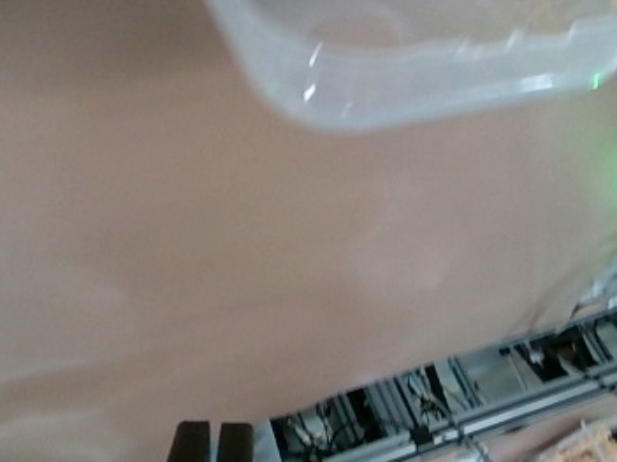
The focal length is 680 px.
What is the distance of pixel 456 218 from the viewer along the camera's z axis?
0.550 meters

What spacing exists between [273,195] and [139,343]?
180 mm

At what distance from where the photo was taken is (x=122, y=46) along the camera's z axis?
0.277 m

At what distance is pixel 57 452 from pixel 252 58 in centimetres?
56.3

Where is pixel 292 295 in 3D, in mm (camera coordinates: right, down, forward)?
(-14, 52, 550)

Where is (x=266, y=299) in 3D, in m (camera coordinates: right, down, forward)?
(-0.034, 0.053, 0.537)

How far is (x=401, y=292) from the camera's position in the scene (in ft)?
2.094

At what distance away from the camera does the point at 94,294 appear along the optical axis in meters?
0.432

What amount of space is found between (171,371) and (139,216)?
24.5cm

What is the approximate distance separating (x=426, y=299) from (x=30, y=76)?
19.12 inches

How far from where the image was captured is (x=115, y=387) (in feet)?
1.860

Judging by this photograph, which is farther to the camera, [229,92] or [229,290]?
[229,290]

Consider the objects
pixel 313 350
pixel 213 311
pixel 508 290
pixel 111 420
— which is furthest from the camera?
pixel 508 290

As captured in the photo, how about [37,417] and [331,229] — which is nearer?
[331,229]

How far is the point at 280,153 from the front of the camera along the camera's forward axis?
0.385m

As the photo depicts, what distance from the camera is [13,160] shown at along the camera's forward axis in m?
0.306

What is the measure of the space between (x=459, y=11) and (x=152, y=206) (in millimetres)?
191

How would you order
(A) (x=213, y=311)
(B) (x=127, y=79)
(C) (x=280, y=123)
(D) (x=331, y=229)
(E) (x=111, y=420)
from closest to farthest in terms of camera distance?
(B) (x=127, y=79), (C) (x=280, y=123), (D) (x=331, y=229), (A) (x=213, y=311), (E) (x=111, y=420)

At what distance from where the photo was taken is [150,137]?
1.085 ft

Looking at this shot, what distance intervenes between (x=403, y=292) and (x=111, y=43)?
42.5cm

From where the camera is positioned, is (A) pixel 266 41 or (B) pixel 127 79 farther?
(B) pixel 127 79

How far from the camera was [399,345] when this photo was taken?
777mm

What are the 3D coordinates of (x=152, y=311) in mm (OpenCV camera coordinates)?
(-112, 57, 481)
